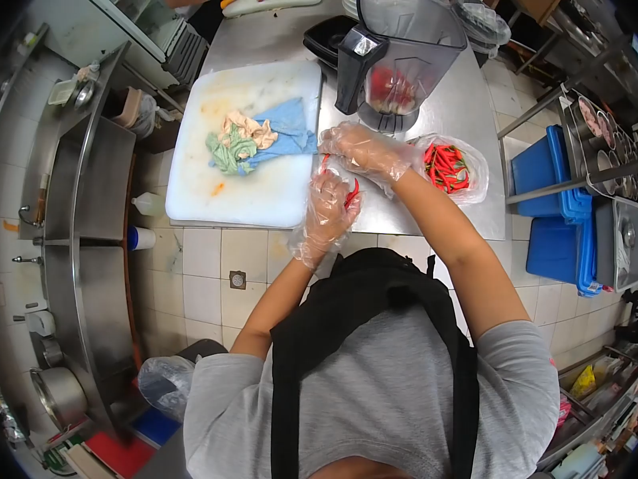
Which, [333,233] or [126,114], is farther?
[126,114]

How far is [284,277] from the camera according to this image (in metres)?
0.42

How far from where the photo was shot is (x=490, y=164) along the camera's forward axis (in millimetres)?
443

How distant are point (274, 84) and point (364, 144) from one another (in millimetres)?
272

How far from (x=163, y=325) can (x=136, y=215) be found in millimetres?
829

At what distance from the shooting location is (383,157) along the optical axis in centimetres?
36.8

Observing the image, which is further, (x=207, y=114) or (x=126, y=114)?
(x=126, y=114)

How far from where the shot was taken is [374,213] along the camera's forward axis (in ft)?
1.56

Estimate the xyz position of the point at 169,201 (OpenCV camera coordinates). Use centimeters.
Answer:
(-35.5, -9.1, 50.0)

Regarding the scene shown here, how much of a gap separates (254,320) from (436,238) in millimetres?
317

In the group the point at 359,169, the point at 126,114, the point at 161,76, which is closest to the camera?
the point at 359,169

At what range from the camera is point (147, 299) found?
154.0 cm

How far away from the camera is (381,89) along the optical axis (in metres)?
0.40

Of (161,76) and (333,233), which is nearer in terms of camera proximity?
(333,233)

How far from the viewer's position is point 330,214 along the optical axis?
0.42 metres

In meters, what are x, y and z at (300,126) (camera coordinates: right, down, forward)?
(-0.037, -0.229, 0.460)

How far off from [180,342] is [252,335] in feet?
4.99

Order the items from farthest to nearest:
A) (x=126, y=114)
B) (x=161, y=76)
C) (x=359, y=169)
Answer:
(x=161, y=76) > (x=126, y=114) > (x=359, y=169)

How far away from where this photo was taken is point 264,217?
469mm

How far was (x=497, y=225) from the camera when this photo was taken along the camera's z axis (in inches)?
17.49

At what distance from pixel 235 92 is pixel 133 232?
1.32 metres

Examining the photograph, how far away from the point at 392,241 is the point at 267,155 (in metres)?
1.04

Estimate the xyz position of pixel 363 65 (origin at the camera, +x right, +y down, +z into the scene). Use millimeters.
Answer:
(53, -207, 234)
